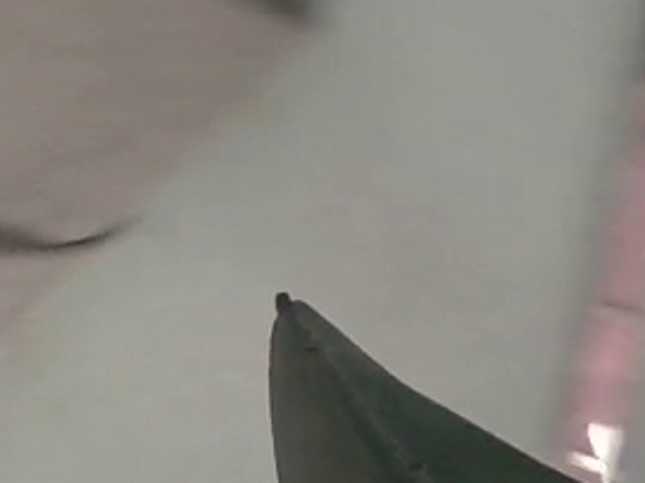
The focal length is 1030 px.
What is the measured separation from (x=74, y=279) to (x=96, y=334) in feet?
0.065

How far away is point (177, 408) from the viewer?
0.319m

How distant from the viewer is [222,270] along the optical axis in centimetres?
29.2

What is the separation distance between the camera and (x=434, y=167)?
0.263m

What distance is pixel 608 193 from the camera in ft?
0.844

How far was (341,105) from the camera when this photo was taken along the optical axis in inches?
10.27

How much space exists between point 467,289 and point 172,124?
0.088 m

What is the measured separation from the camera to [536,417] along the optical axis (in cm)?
29.2

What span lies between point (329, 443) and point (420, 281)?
0.571ft

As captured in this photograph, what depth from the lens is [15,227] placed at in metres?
0.275

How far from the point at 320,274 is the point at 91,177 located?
0.068 m

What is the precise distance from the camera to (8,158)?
0.265 meters

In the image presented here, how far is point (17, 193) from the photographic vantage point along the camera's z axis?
27.0 cm

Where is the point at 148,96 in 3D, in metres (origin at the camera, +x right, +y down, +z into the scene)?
(-0.043, -0.035, 0.245)

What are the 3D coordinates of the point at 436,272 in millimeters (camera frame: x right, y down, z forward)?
(28, 8, 278)

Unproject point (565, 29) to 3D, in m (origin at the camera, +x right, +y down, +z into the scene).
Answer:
(0.053, -0.048, 0.241)

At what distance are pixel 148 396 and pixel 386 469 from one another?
0.241 metres
